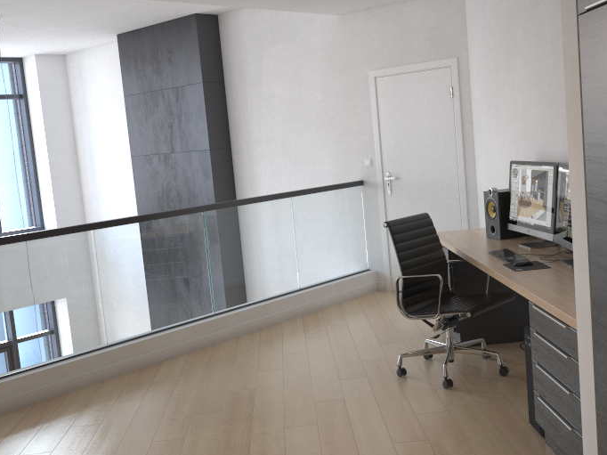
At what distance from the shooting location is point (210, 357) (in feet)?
19.3

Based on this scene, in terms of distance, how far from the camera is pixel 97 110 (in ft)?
35.1

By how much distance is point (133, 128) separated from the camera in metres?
9.65

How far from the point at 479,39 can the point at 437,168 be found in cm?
127

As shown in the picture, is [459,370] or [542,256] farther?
[459,370]

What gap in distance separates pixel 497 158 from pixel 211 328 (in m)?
2.61

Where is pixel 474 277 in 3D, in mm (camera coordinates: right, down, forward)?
(1193, 347, 5474)

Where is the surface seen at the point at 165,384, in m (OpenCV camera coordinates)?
(-0.93, 1.05, 5.33)

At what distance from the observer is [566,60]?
2931mm

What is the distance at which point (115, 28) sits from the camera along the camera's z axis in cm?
917

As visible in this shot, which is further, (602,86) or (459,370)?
(459,370)

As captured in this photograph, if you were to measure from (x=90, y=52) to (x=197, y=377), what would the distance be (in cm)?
654

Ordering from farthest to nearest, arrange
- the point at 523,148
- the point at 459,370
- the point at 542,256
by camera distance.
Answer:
the point at 523,148 > the point at 459,370 > the point at 542,256

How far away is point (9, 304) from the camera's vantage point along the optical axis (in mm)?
5140

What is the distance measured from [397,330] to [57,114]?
22.2 ft

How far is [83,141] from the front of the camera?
11.0m

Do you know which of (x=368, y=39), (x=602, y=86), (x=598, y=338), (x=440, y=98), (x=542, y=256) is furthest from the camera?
(x=368, y=39)

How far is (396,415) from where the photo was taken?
433cm

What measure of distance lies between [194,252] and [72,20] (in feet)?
11.6

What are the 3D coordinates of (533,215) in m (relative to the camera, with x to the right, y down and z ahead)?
(1.43, -0.08, 4.89)

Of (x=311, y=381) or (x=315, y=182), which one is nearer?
(x=311, y=381)

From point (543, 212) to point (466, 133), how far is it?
224 centimetres

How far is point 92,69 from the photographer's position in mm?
10639
